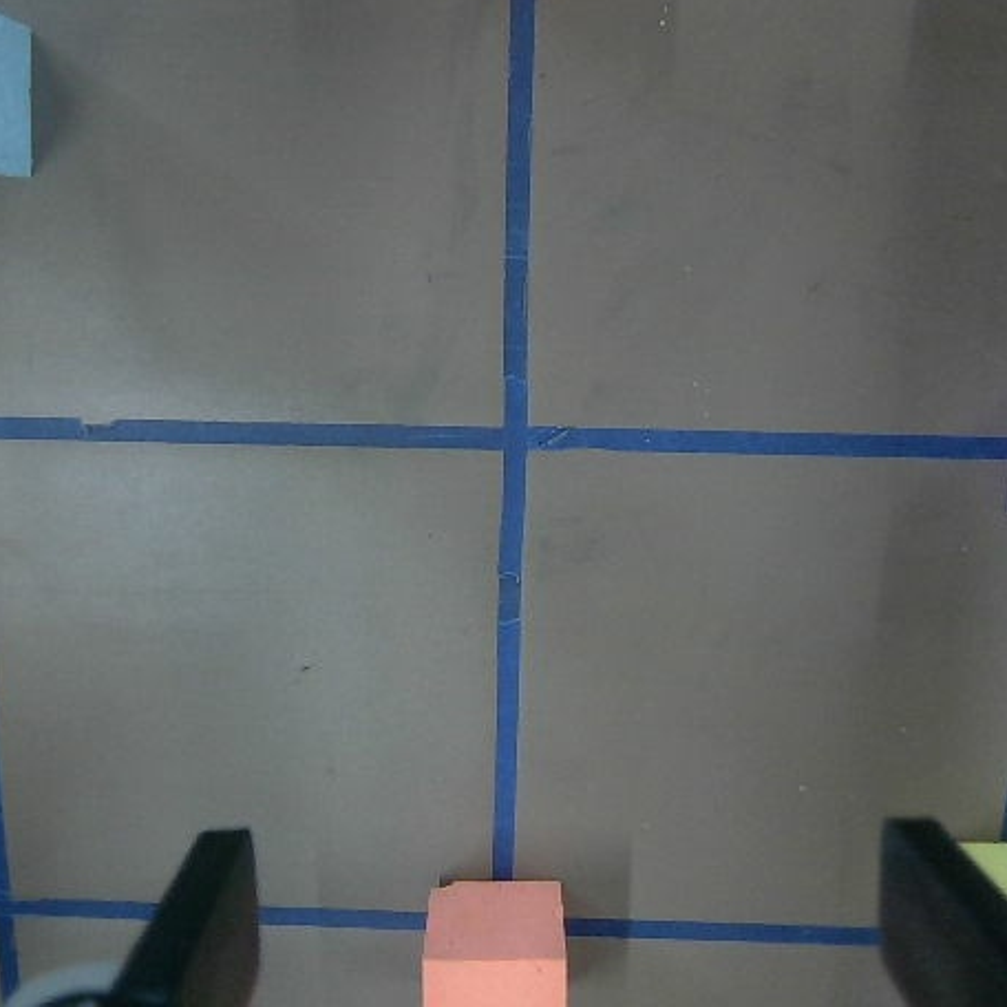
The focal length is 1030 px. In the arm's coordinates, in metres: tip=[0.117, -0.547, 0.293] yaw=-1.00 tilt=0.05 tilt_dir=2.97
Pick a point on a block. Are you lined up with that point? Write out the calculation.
Block: at (493, 946)
Where the gripper would land: (537, 510)
Gap right in the picture ≈ -0.022 m
Gap up in the picture ≈ -0.182 m
Picture right, in the arm's axes = (cos(yaw), sin(yaw)) = (cos(-1.00), sin(-1.00)) = (0.540, -0.841)
Picture up, in the arm's axes = (-sin(yaw), cos(yaw)) = (0.841, 0.540)
Move = gap right * picture right + gap up * picture up = -0.022 * (0.540, -0.841) + (-0.182) * (0.841, 0.540) = (-0.165, -0.080) m
New position = tip + move = (0.117, -0.547) + (-0.165, -0.080) = (-0.048, -0.627) m
Length of the move = sqrt((-0.165)^2 + (-0.080)^2) = 0.183 m
Lined up (within 0.02 m)? 0.183 >= 0.02, so no
